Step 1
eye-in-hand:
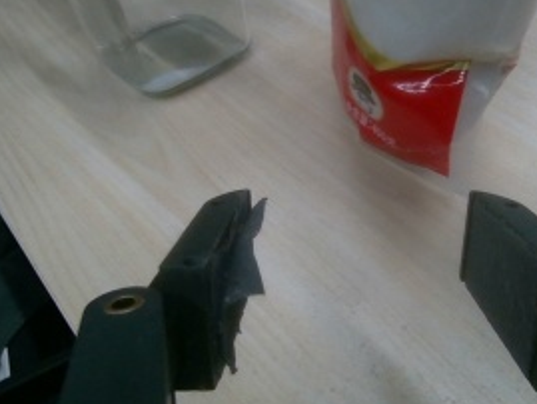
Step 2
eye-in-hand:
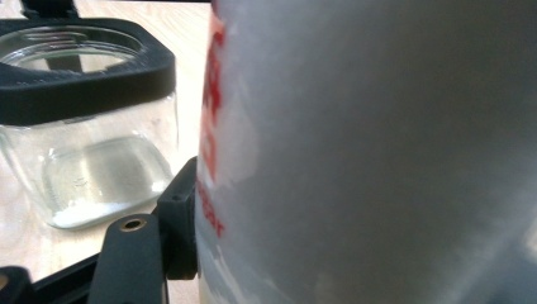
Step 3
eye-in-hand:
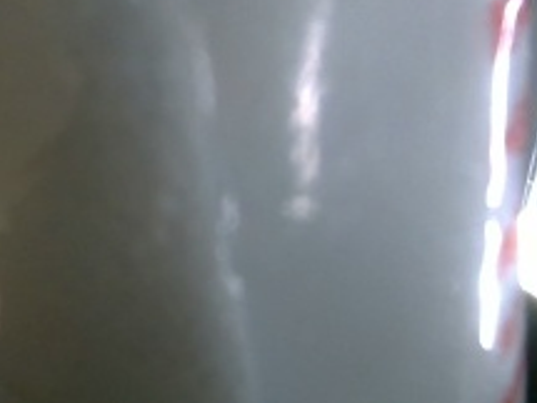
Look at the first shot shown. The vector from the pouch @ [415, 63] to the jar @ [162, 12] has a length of 123mm.
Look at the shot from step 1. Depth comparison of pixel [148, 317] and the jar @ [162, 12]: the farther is the jar @ [162, 12].
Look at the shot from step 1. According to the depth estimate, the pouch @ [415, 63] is 134mm from the camera.
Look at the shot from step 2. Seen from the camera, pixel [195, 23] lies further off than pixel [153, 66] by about 309mm.
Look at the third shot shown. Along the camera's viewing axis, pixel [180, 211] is 51mm out.
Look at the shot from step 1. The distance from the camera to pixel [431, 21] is 122mm.
